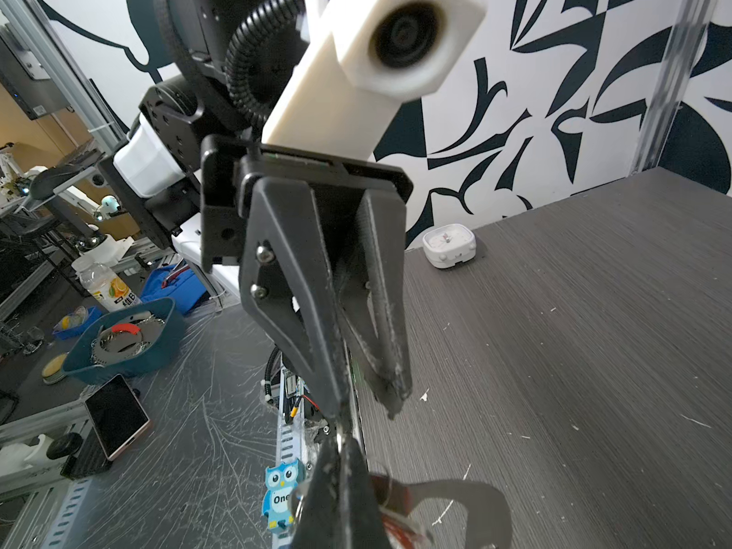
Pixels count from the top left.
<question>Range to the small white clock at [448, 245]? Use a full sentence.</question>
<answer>The camera is separated from the small white clock at [448, 245] by 0.624m.</answer>
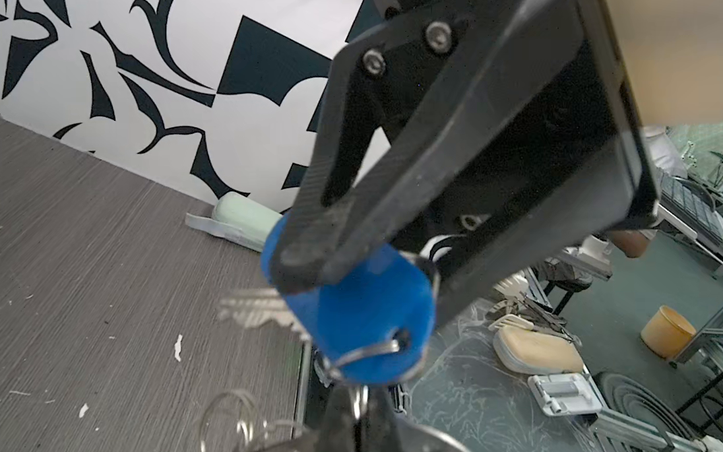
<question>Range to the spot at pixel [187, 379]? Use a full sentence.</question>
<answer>The camera is separated from the spot at pixel [187, 379] by 0.515m.</answer>
